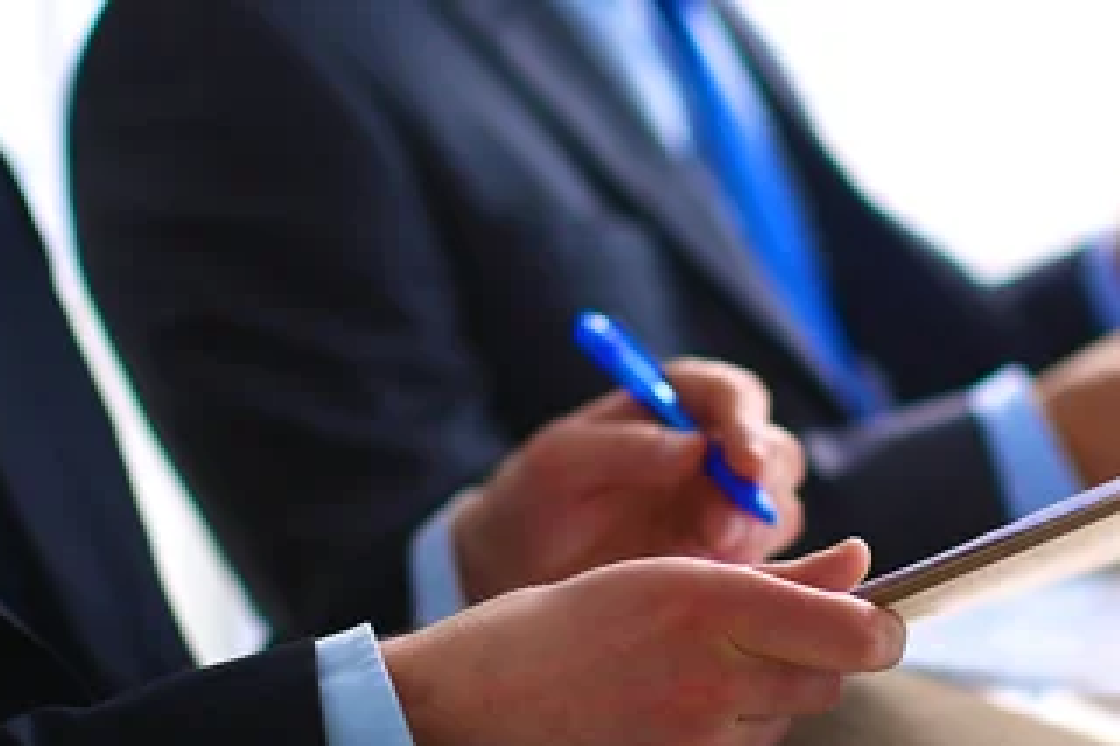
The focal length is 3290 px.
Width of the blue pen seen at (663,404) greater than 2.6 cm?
No
